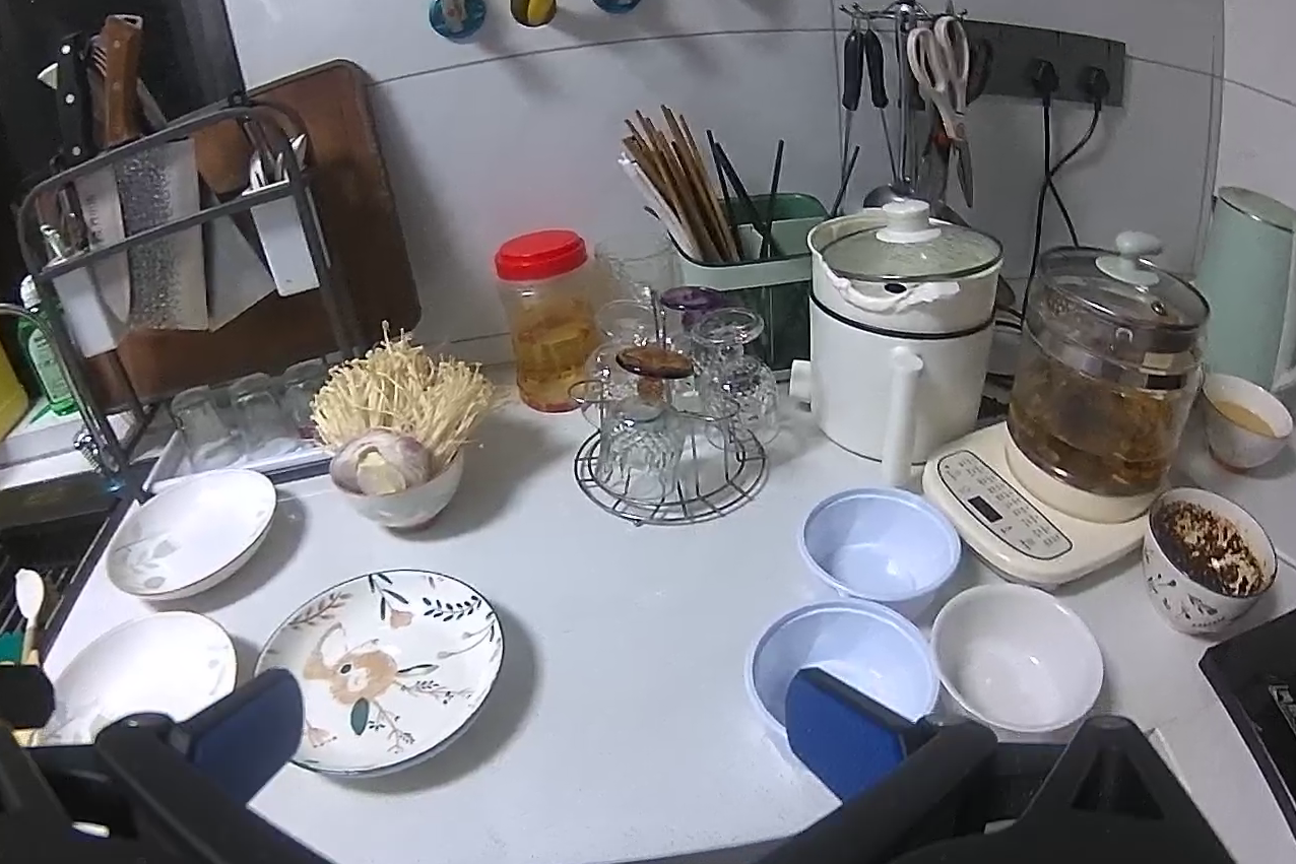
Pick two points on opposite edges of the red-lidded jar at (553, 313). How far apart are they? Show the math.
Physical size ≈ 18.5 cm
Opposite edges: (537, 232), (572, 407)
Apparent size = √((572 - 537)² + (407 - 232)²) = 178 px
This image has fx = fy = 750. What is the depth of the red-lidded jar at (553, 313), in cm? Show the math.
Depth = focal length × physical size / apparent size = 750 × 18.5 / 178 = 77.9 cm
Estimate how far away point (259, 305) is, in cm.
72.8
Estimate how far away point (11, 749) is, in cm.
6.8
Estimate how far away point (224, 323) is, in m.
0.68
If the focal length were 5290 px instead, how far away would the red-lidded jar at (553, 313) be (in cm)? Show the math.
Depth = focal length × physical size / apparent size = 5290 × 18.5 / 178 = 549.8 cm
